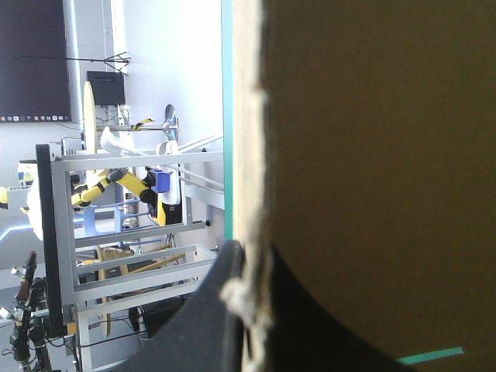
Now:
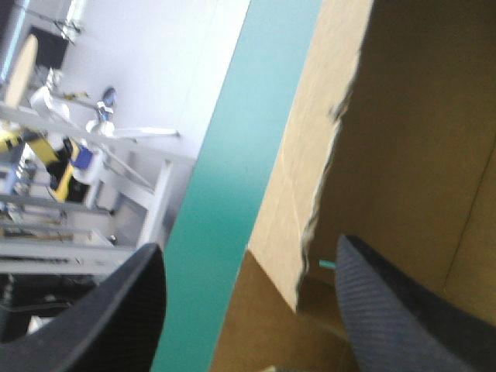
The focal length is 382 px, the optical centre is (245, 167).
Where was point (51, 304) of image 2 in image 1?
hidden
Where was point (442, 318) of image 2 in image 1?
on the gripper
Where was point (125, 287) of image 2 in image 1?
on the gripper
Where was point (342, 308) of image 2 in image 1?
on the gripper
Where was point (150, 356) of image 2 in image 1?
on the gripper
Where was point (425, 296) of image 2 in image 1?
on the gripper
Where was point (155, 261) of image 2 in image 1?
on the gripper
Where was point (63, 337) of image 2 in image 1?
on the gripper
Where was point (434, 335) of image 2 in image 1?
on the gripper
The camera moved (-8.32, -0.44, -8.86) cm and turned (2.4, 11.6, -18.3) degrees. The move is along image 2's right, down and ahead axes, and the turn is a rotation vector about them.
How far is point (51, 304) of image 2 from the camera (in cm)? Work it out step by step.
In image 1: hidden, so can't triangulate
Depth ≈ 282.9 cm
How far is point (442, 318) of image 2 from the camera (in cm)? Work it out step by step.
In image 1: it moves with the camera, so can't triangulate
Depth ≈ 7.3 cm
